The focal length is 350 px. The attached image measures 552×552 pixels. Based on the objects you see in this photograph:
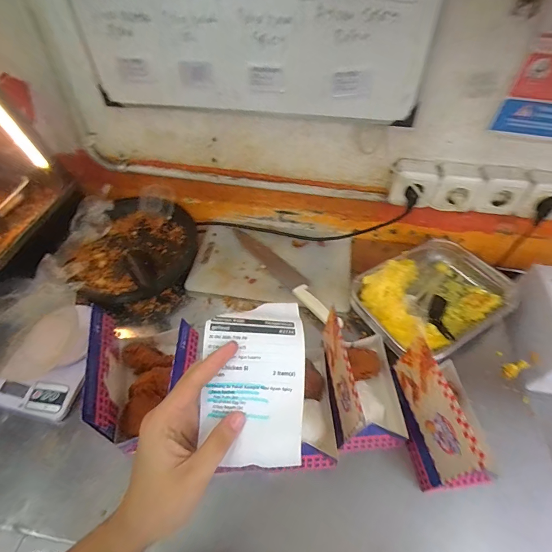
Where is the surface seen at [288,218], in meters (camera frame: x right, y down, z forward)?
(0.032, -0.145, 0.859)

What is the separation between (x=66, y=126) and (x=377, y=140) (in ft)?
2.347

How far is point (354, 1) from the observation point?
496mm

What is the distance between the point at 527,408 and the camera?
58.9 cm

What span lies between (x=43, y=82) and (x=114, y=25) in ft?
0.788

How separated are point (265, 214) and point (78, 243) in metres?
0.429

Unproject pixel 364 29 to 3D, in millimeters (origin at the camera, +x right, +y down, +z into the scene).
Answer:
(135, -378, 519)

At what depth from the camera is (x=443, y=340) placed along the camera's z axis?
657mm

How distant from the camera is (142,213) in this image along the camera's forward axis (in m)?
0.817

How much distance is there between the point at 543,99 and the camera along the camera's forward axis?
0.582m

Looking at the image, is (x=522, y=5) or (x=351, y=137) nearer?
(x=522, y=5)

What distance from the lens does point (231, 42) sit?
0.569 meters

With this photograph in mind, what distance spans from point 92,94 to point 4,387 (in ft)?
1.860

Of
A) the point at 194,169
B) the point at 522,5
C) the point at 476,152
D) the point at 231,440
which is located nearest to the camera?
the point at 231,440

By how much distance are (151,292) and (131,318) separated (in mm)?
70

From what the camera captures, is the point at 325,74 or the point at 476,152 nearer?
the point at 325,74

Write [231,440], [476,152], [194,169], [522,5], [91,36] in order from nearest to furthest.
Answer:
[231,440] → [522,5] → [91,36] → [476,152] → [194,169]

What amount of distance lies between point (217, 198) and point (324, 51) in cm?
42.4

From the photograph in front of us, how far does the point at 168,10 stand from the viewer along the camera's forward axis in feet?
1.799

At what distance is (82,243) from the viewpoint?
729 millimetres

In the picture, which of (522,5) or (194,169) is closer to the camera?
(522,5)

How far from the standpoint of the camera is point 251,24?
0.546m

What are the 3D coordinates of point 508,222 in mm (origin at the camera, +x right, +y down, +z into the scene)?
(559, -129, 827)
